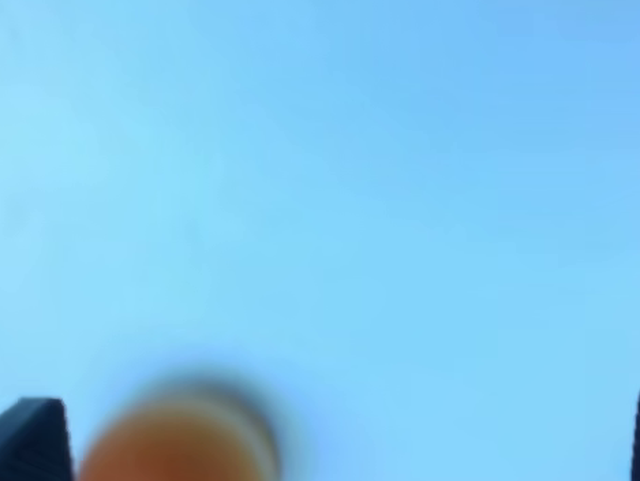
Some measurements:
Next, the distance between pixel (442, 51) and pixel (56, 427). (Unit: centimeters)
17.7 centimeters

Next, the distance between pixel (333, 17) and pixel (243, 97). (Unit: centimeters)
3.8 centimeters

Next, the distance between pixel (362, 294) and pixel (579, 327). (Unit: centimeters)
7.1 centimeters

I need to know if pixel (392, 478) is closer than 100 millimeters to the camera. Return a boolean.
False

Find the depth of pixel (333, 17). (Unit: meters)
Around 0.254 meters.

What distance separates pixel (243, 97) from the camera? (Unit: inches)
It's about 10.4 inches away.

